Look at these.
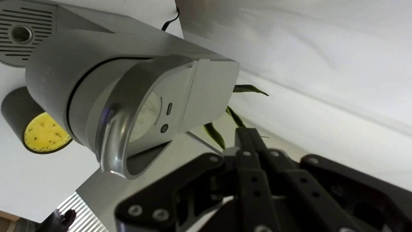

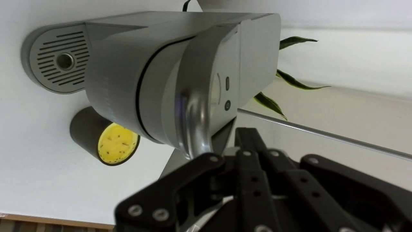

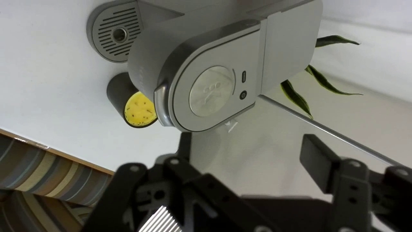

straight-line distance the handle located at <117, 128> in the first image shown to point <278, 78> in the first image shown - 77 cm
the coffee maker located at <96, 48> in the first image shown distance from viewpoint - 24 cm
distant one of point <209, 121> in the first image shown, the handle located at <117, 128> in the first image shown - Point <209, 121> in the first image shown
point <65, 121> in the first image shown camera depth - 22 cm
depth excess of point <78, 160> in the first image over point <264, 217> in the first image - 53 cm
